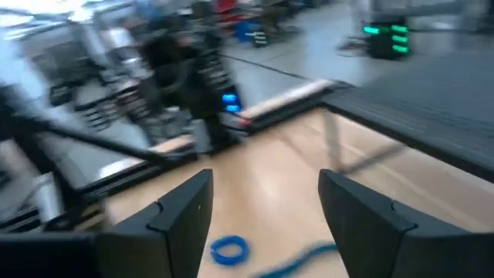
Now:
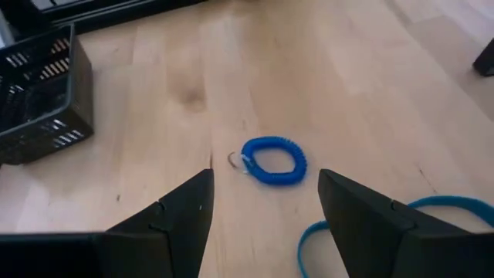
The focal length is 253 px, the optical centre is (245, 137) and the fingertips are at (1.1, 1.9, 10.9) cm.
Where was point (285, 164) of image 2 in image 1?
[237, 251]
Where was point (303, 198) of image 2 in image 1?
[251, 269]
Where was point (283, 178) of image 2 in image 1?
[236, 259]
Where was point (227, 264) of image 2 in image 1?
out of view
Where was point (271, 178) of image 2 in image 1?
[228, 260]
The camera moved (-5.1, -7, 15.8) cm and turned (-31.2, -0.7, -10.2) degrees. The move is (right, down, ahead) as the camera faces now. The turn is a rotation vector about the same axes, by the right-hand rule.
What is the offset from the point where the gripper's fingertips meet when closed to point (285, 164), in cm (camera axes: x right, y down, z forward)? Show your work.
Match in image 1: (237, 251)
Lens distortion: small
With the camera's turn undone = (237, 251) rotated by (31.2, 0.7, 10.2) degrees = (234, 104)
Parallax in y = 104 - 164 = -60 px
Pixels from centre = 104 - 137 = -33 px
Depth = (focal length * move down - pixels from centre * move ahead) / parallax = (253 * (-7) - (-33) * 15.8) / (-60) = (-1771 - (-521.4)) / (-60) = -1249.6 / (-60) = 20.8 cm
Right of the camera = (x - centre x) * depth / focal length = (285 - 245) * 20.8 / 253 = 3.3 cm
Down from the camera = (y - centre y) * depth / focal length = (164 - 137) * 20.8 / 253 = 2.2 cm
Offset = (right, down, depth) - fingertips = (3.3, 2.2, 20.8) - (1.1, 1.9, 10.9) = (2.2, 0.3, 9.9) cm
Would the fingertips close on that exact spot? no
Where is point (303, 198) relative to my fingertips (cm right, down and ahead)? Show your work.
Match in image 1: (251, 269)
Lens distortion: small
With the camera's turn undone = (251, 269) rotated by (31.2, 0.7, 10.2) degrees = (244, 121)
Parallax in y = 121 - 198 = -77 px
Pixels from centre = 121 - 137 = -16 px
Depth = (focal length * move down - pixels from centre * move ahead) / parallax = (253 * (-7) - (-16) * 15.8) / (-77) = (-1771 - (-252.8)) / (-77) = -1518.2 / (-77) = 19.7 cm
Right of the camera = (x - centre x) * depth / focal length = (303 - 245) * 19.7 / 253 = 4.5 cm
Down from the camera = (y - centre y) * depth / focal length = (198 - 137) * 19.7 / 253 = 4.7 cm
Offset = (right, down, depth) - fingertips = (4.5, 4.7, 19.7) - (1.1, 1.9, 10.9) = (3.4, 2.8, 8.8) cm
Would the fingertips close on that exact spot? no
